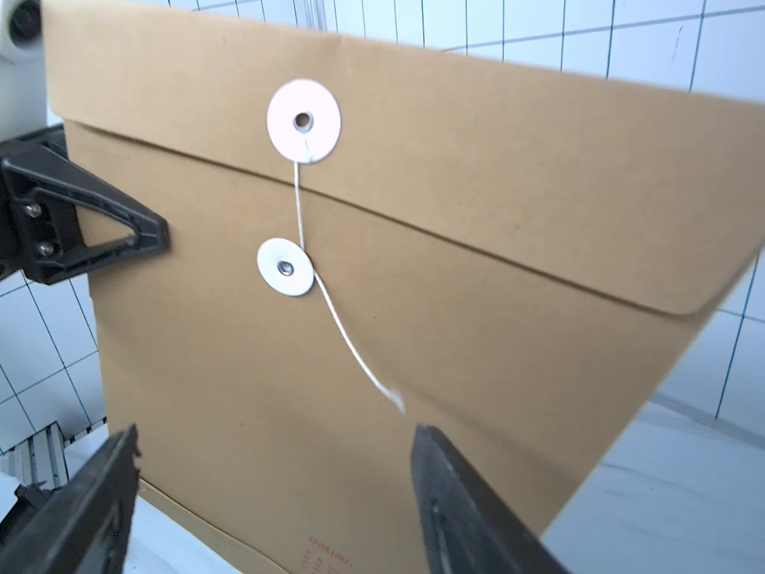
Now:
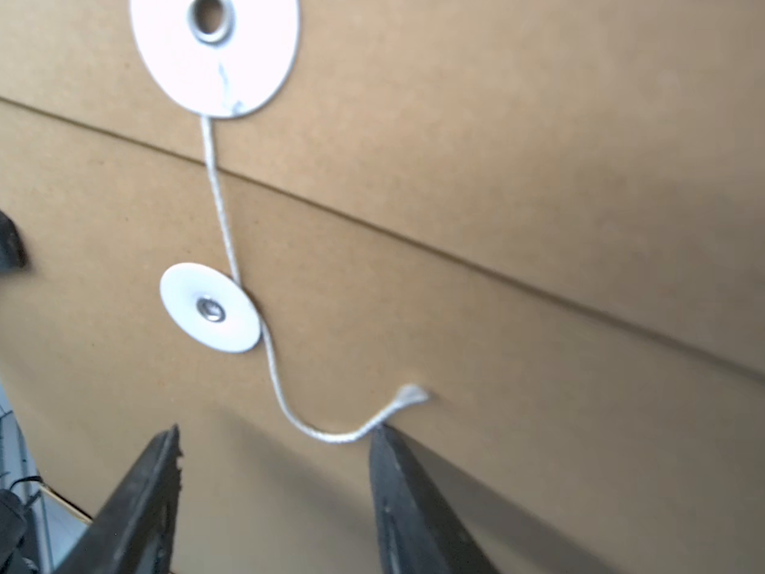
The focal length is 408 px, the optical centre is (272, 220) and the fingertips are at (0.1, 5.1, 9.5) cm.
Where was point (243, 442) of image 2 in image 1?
[298, 371]
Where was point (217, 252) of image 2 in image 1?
[293, 232]
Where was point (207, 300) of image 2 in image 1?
[284, 262]
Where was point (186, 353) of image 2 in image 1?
[265, 300]
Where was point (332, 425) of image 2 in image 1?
[360, 349]
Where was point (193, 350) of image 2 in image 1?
[270, 297]
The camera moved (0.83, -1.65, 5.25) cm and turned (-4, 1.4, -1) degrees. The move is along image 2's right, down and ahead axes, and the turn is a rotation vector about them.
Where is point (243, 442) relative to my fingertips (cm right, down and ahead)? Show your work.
Match in image 1: (298, 371)
Lens distortion: small
With the camera's turn undone = (298, 371) rotated by (4, -1.4, 1) degrees = (285, 340)
Shift in y = 340 − 442 = -102 px
Pixels from centre = 340 − 220 = 120 px
Depth = (focal length × move down − pixels from centre × move ahead) ÷ shift = (408 × (-1.65) − 120 × 5.25) ÷ (-102) = (-673.2 − 630) ÷ (-102) = -1303.2 ÷ (-102) = 12.8 cm
Right of the camera ≈ -0.9 cm
Down from the camera ≈ 6.6 cm
From the fingertips = (right, down, depth) − fingertips = (-0.9, 6.6, 12.8) − (0.1, 5.1, 9.5) = (-1.0, 1.5, 3.3) cm
Would closing now pinch that exact spot? no
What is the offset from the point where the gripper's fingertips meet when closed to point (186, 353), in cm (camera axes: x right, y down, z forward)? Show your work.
Match in image 1: (265, 300)
Lens distortion: small
With the camera's turn undone = (265, 300) rotated by (4, -1.4, 1) degrees = (254, 271)
Shift in y = 271 − 353 = -82 px
Pixels from centre = 271 − 220 = 51 px
Depth = (focal length × move down − pixels from centre × move ahead) ÷ shift = (408 × (-1.65) − 51 × 5.25) ÷ (-82) = (-673.2 − 267.75) ÷ (-82) = -940.95 ÷ (-82) = 11.5 cm
Right of the camera ≈ -2.4 cm
Down from the camera ≈ 3.5 cm
From the fingertips = (right, down, depth) − fingertips = (-2.4, 3.5, 11.5) − (0.1, 5.1, 9.5) = (-2.5, -1.6, 2.0) cm
Would closing now pinch that exact spot? no
